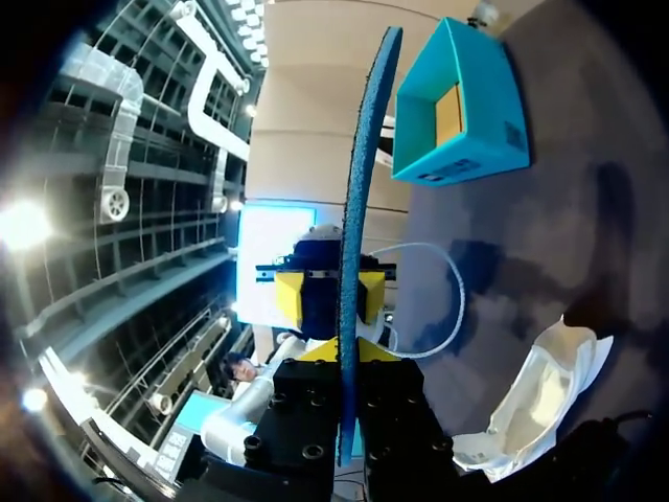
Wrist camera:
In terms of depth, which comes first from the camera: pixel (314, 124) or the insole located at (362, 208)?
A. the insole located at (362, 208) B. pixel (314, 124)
A
